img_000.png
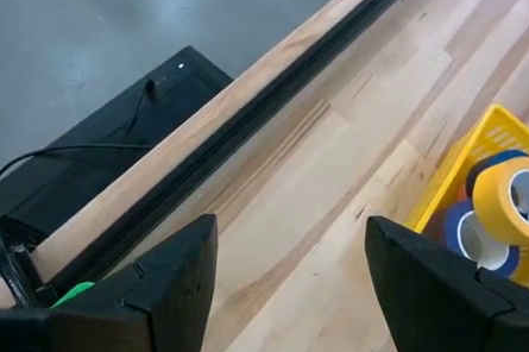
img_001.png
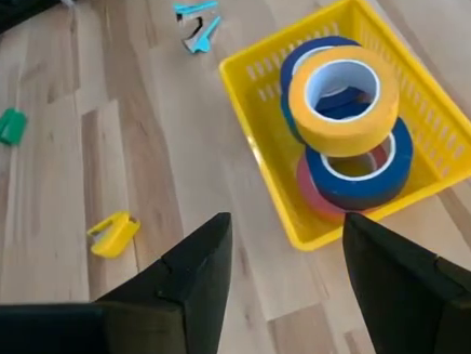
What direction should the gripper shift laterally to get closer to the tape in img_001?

right

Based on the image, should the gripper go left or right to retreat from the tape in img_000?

left

